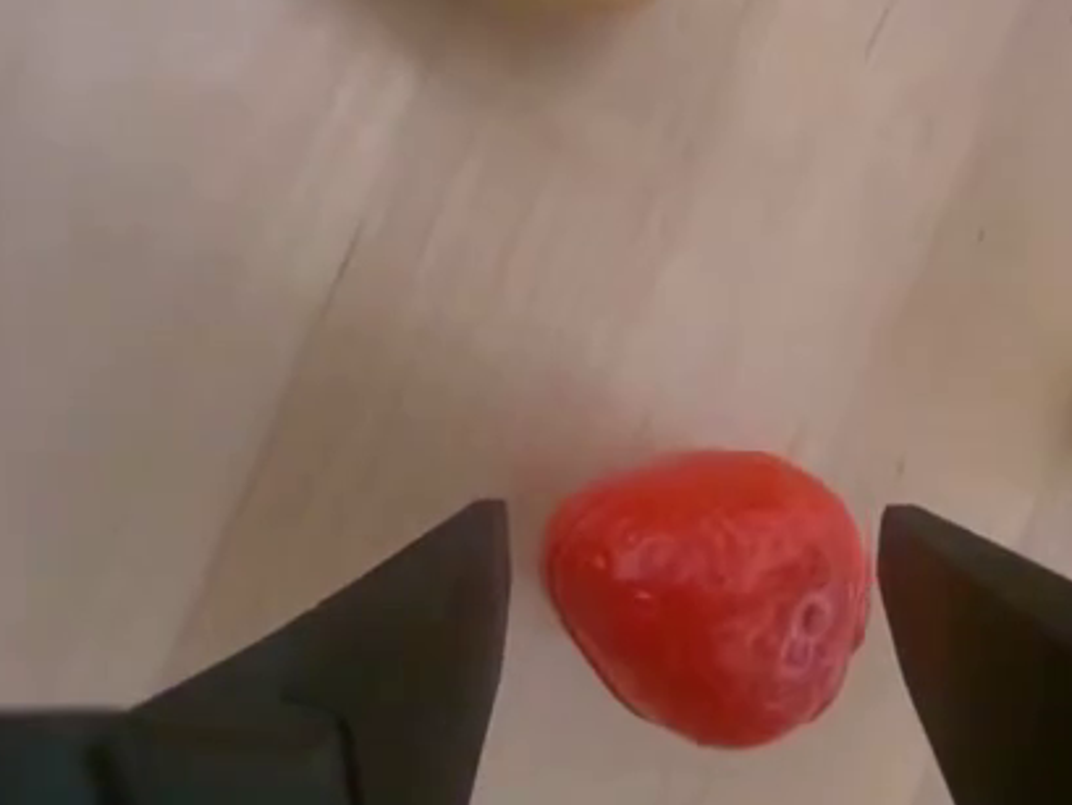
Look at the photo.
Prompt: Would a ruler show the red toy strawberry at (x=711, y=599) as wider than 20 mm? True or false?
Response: true

